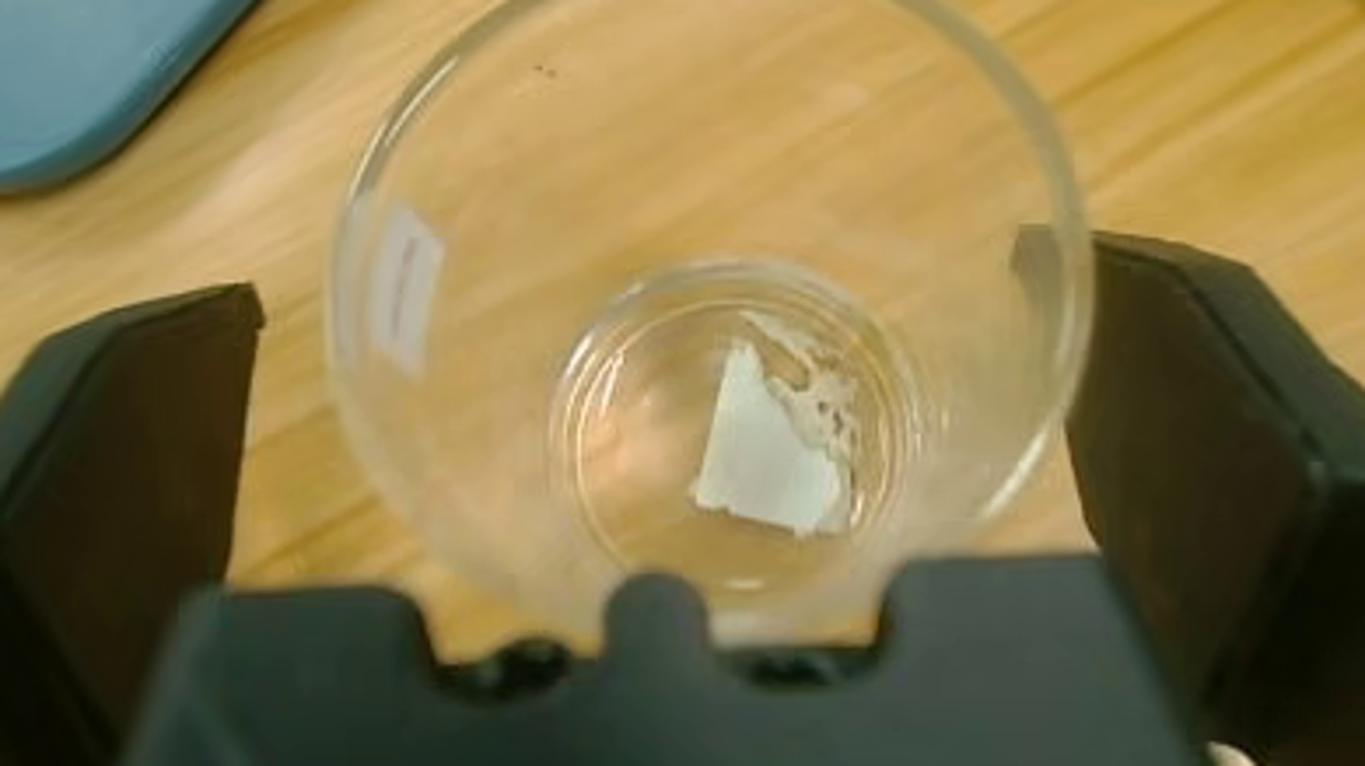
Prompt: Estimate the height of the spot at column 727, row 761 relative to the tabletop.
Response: About 11.9 cm.

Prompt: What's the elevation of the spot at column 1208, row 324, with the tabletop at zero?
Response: About 8.3 cm.

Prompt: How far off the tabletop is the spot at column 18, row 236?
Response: About 0.0 cm.

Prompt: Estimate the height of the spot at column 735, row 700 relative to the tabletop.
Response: About 11.7 cm.

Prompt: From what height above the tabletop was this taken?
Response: About 17.2 cm.

